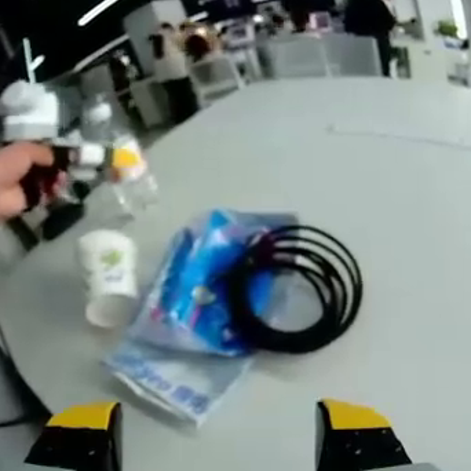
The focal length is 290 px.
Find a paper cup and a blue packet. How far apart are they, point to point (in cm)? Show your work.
Paper cup: at (105, 273), depth ≈ 25.6 cm
Blue packet: at (197, 296), depth ≈ 24.1 cm
Offset across the image ≈ 8.7 cm
Depth offset = 25.6 - 24.1 = 1.5 cm
Distance = √(offset across the image² + depth offset²) = √(8.7² + 1.5²) = 8.8 cm
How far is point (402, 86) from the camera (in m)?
0.592
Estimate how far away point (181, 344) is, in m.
0.214
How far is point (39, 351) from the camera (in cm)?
29.2
